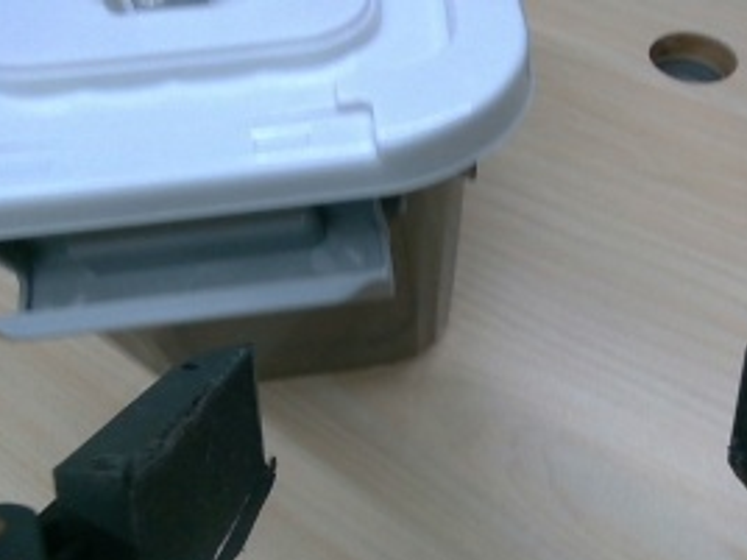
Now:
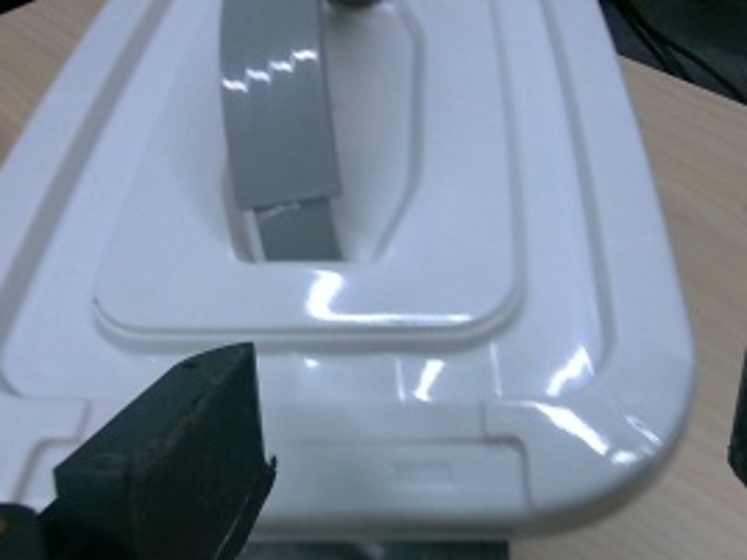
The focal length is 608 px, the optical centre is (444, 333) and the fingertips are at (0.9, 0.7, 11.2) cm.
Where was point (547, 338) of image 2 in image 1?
[403, 46]
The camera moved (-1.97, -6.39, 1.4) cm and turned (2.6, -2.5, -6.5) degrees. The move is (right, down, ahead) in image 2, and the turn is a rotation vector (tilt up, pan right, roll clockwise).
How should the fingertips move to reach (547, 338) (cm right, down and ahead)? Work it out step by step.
Same point in image 1: (403, 46)
Lens distortion: small
Without the rotation = (403, 46) rotated by (-2.6, 2.5, 6.5) degrees = (461, 78)
Shift in y = 78 - 338 = -260 px
Pixels from centre = 78 - 333 = -255 px
Depth = (focal length * move down - pixels from centre * move ahead) / shift = (608 * (-6.39) - (-255) * 1.4) / (-260) = (-3885.12 - (-357)) / (-260) = -3528.12 / (-260) = 13.6 cm
Right of the camera = (x - centre x) * depth / focal length = (547 - 444) * 13.6 / 608 = 2.3 cm
Down from the camera = (y - centre y) * depth / focal length = (338 - 333) * 13.6 / 608 = 0.1 cm
Offset = (right, down, depth) - fingertips = (2.3, 0.1, 13.6) - (0.9, 0.7, 11.2) = (1.4, -0.6, 2.4) cm
Between the fingers? no
